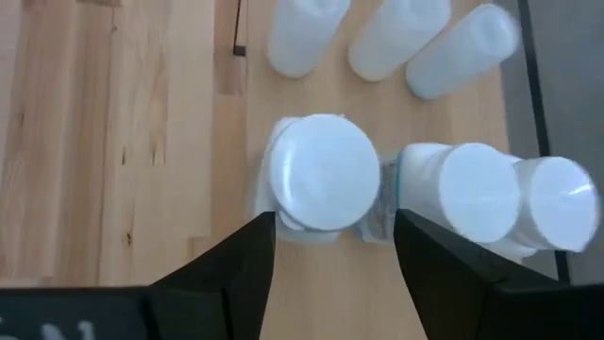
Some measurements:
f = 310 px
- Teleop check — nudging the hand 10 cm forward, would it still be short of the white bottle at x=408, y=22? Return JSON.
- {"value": false}
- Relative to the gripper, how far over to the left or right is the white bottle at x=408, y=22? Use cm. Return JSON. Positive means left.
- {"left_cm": -4.2}
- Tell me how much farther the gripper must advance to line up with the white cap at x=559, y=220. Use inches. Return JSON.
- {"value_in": 0.6}
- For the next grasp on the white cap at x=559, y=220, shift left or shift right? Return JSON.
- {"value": "right"}
